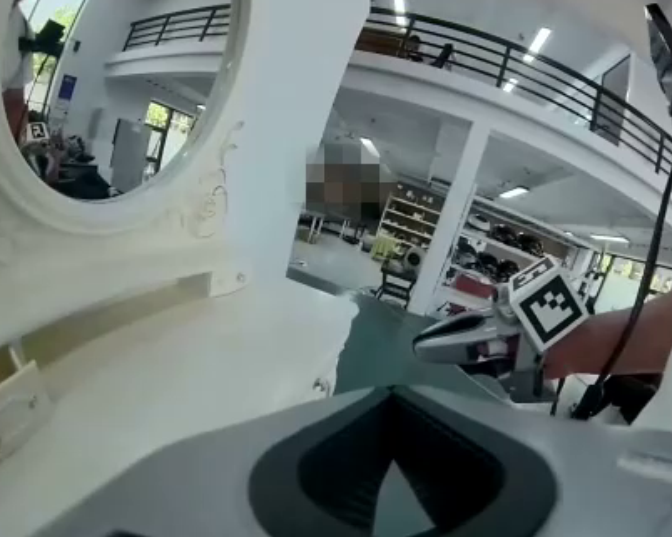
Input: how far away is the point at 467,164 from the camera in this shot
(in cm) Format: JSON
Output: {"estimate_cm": 235.7}
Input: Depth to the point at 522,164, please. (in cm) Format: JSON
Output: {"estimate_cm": 279.3}
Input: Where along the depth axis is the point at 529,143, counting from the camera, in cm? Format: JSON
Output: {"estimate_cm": 207.6}
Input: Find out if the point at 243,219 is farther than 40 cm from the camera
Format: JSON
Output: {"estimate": true}
